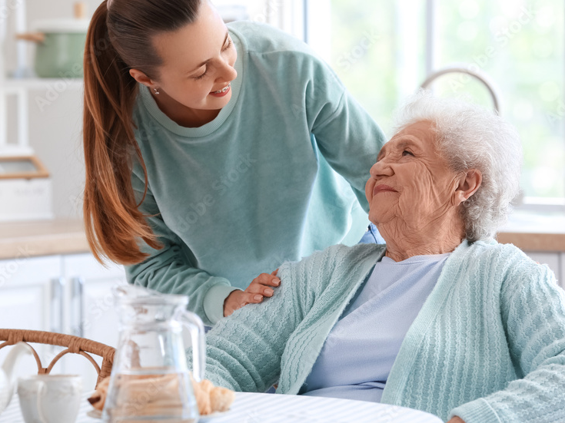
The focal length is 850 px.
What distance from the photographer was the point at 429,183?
59.3 inches

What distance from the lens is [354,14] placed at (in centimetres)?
361

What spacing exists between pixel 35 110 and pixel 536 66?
1.96 metres

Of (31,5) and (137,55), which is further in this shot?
(31,5)

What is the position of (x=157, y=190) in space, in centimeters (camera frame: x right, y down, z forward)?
(-25, -4, 169)

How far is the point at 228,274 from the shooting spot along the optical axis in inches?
70.7

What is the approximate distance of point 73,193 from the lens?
10.5ft

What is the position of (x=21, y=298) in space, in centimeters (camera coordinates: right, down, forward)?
(-74, 25, 243)

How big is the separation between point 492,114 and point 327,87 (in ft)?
1.03

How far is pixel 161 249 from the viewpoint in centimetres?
176

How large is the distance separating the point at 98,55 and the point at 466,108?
0.68 meters

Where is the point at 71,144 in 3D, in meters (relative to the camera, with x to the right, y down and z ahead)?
(-0.80, -0.25, 3.21)

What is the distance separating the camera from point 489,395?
123 centimetres

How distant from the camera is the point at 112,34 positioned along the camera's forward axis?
1.46 metres

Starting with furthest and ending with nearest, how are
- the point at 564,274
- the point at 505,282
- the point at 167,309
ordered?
the point at 564,274 → the point at 505,282 → the point at 167,309

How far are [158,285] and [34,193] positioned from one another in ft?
4.55

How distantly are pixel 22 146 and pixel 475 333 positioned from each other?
2132mm

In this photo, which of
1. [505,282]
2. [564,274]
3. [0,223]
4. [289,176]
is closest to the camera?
[505,282]

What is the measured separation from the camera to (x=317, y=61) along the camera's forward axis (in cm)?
163

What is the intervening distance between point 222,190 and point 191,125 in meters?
0.14

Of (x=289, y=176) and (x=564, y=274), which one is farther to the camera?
(x=564, y=274)

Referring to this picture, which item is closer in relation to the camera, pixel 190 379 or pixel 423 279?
pixel 190 379

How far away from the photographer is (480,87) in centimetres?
345
